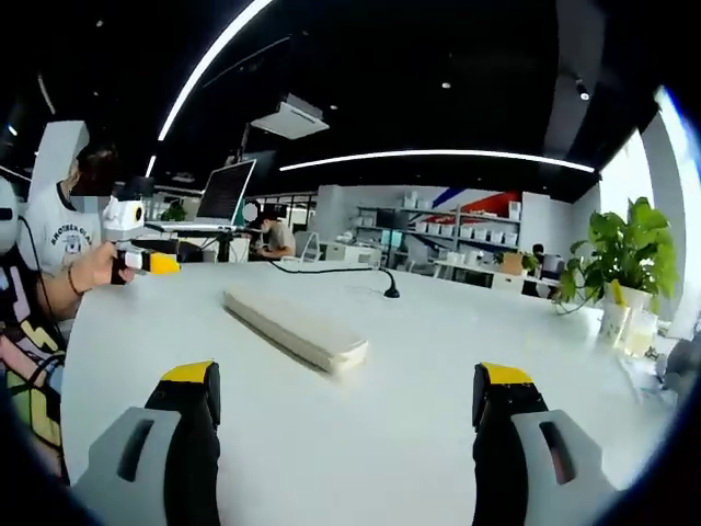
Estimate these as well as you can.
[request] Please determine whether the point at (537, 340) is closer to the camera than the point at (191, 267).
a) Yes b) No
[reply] a) Yes
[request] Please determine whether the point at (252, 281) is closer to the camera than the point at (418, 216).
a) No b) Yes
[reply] b) Yes
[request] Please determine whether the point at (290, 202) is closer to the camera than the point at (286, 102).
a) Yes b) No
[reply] b) No
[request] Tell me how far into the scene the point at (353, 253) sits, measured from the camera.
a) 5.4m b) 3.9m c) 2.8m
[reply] b) 3.9m
